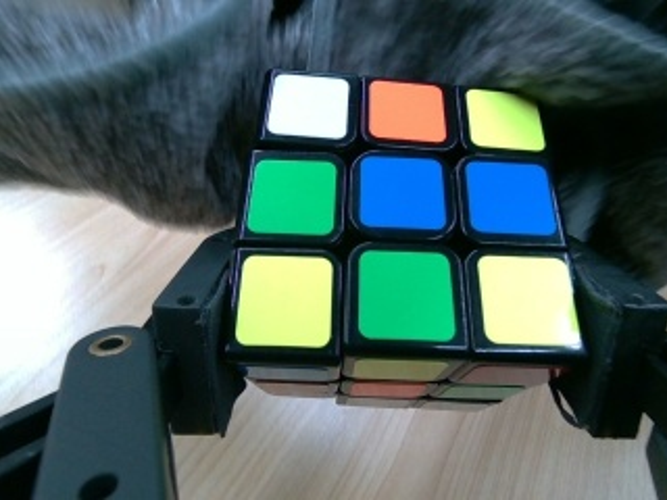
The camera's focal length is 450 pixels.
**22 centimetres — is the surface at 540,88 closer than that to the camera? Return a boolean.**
true

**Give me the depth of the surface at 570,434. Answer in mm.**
200 millimetres

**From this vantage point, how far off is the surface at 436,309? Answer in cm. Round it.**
8 centimetres

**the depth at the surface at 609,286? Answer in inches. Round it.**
3 inches

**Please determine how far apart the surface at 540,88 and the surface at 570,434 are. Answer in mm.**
171 millimetres

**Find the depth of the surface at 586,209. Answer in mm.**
123 millimetres

